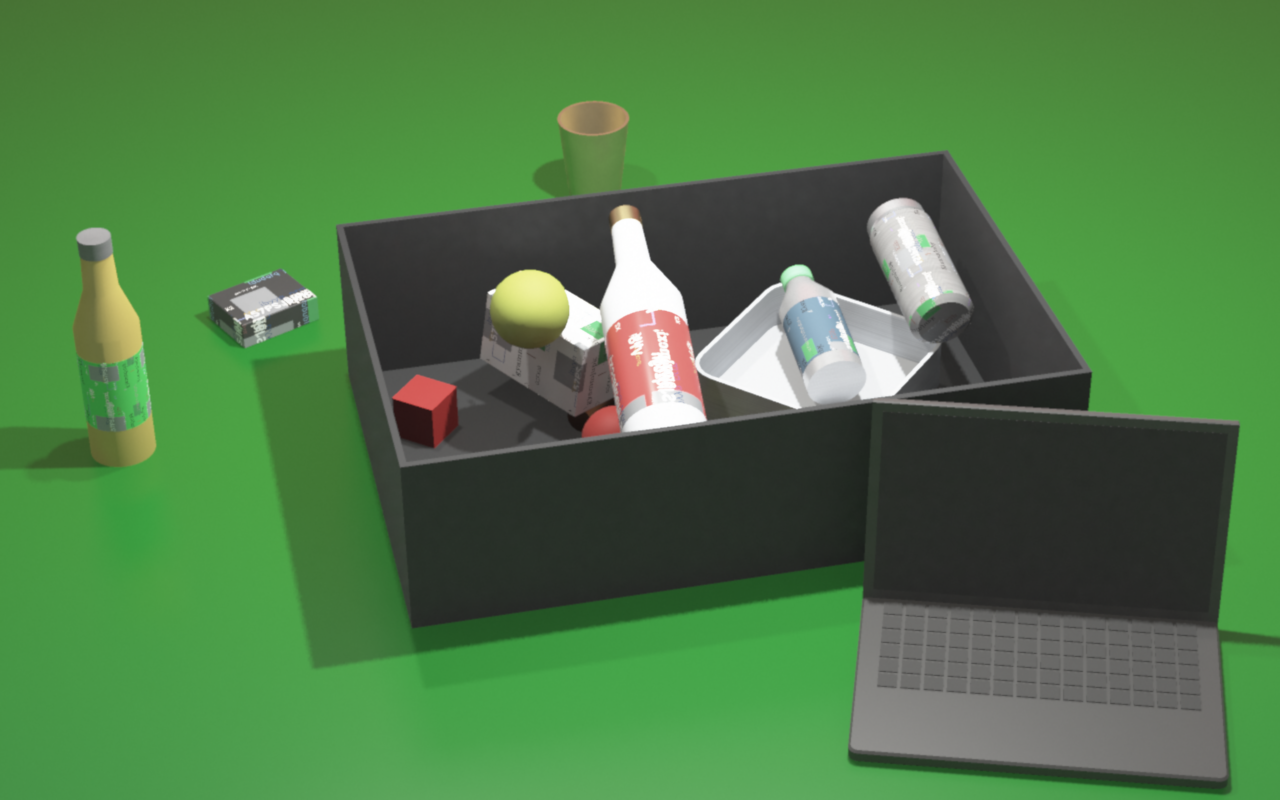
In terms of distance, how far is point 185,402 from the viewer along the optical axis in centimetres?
264.4

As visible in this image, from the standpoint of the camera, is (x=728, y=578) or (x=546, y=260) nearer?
(x=728, y=578)

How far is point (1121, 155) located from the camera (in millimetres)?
3022

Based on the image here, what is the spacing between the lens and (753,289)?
2.723 meters

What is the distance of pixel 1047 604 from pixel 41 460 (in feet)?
3.077

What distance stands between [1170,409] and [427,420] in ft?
2.308

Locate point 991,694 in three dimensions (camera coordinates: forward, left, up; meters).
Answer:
(2.261, -0.288, -0.242)

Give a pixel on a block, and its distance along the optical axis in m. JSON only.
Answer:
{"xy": [426, 411], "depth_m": 2.551}

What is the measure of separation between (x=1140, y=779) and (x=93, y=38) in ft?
5.517

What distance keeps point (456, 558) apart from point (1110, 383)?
2.320 feet

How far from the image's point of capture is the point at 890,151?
9.956 ft

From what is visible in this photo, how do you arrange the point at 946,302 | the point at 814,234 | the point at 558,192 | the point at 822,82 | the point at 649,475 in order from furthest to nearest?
the point at 822,82
the point at 558,192
the point at 814,234
the point at 946,302
the point at 649,475

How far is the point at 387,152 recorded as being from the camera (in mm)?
3044

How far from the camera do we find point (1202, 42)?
324.3 cm

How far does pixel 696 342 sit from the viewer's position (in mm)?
2716

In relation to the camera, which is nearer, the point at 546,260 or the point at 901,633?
the point at 901,633

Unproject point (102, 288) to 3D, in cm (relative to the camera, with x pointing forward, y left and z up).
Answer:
(246.5, 48.1, 10.0)

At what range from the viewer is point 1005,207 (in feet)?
9.620
